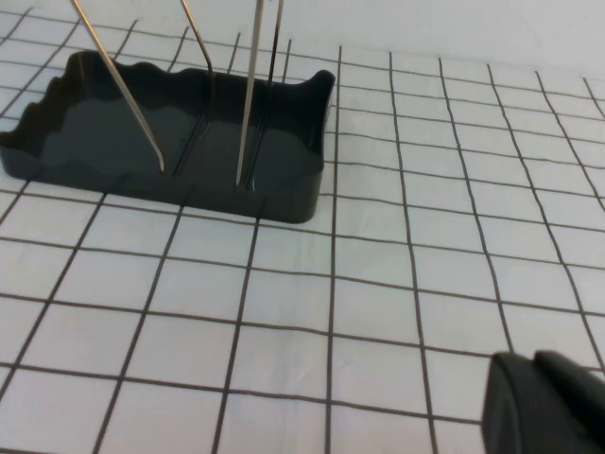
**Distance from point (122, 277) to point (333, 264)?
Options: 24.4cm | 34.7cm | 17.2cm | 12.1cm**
12.1cm

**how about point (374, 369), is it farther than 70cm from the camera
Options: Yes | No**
No

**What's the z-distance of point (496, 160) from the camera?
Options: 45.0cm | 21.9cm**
45.0cm

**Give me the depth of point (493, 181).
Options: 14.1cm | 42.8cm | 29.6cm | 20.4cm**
42.8cm

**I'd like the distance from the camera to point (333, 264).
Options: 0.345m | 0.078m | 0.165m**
0.345m

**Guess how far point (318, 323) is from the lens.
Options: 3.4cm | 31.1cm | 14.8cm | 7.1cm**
31.1cm

